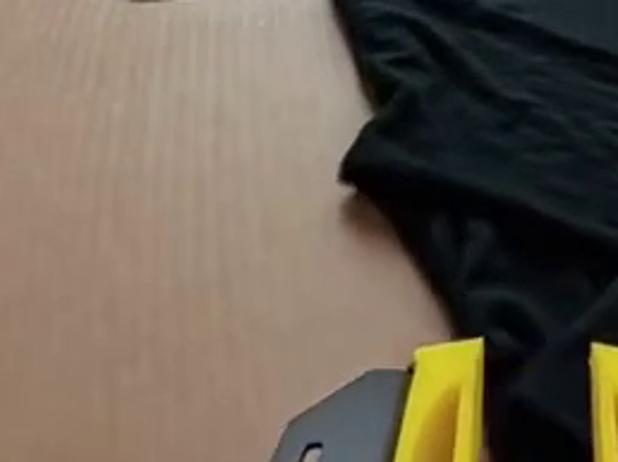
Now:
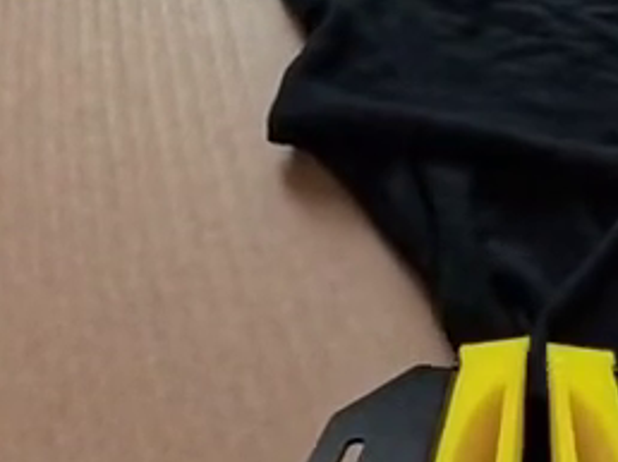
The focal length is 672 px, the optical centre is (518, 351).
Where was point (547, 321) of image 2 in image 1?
[551, 353]
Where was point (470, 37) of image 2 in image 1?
[505, 131]
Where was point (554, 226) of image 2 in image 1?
[556, 280]
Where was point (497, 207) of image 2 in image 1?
[513, 259]
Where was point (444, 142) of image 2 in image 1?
[478, 204]
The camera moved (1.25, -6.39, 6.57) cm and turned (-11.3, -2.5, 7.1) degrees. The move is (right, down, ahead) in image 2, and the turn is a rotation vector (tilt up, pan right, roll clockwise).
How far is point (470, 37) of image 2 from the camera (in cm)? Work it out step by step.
Same point in image 1: (505, 131)
Lens distortion: too large to triangulate
Depth ≈ 35.2 cm
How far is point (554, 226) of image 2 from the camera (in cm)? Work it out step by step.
Same point in image 1: (556, 280)
Lens distortion: small
Without the rotation = (556, 280) rotated by (11.3, 2.5, -7.1) degrees = (570, 135)
Disparity in y = 135 − 226 = -91 px
Pixels from centre = 135 − 351 = -216 px
Depth = (focal length × move down − pixels from centre × move ahead) / disparity = (672 × (-6.39) − (-216) × 6.57) / (-91) = (-4294.08 − (-1419.12)) / (-91) = -2874.96 / (-91) = 31.6 cm
